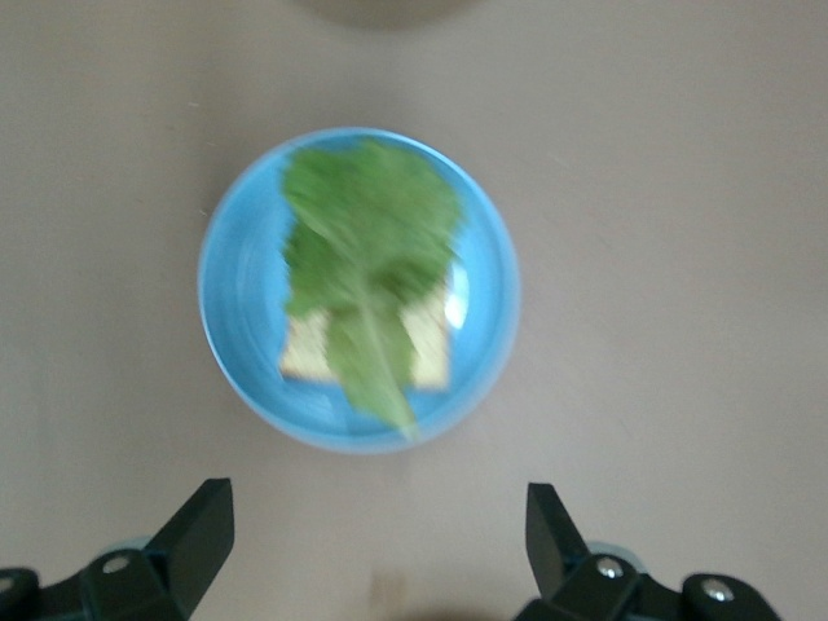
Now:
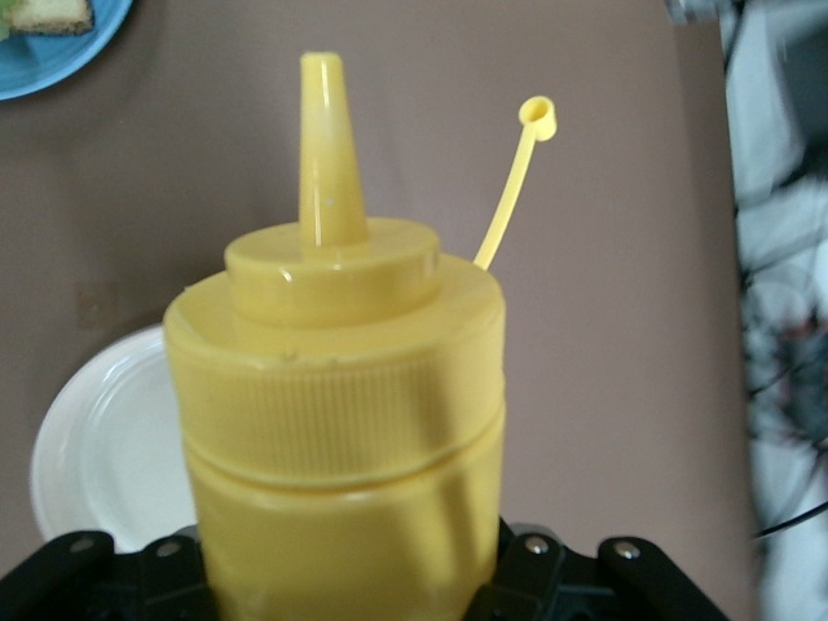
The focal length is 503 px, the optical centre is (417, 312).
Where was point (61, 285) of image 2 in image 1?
[363, 567]
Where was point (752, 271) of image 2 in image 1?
out of view
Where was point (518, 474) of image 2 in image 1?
out of view
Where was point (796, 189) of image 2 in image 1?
out of view
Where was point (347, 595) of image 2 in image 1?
out of view
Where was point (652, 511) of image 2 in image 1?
out of view
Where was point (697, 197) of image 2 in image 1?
out of view
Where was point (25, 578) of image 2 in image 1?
on the gripper
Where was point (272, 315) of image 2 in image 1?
out of view
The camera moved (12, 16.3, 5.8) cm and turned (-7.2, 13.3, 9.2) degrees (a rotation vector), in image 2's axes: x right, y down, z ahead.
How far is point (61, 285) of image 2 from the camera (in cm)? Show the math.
In image 1: (363, 567)
Lens distortion: small
With the camera's turn undone = (363, 567) rotated by (7.2, -13.3, -9.2) degrees = (284, 515)
Parallax in y = 515 - 285 = 230 px
Pixels from centre = 515 - 312 = 203 px
Depth = (focal length * move down - pixels from centre * move ahead) / parallax = (503 * 16.3 - 203 * 5.8) / 230 = (8198.9 - 1177.4) / 230 = 7021.5 / 230 = 30.5 cm
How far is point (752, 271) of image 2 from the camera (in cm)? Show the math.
In image 1: out of view, so can't triangulate
Depth by eye: about 41.1 cm
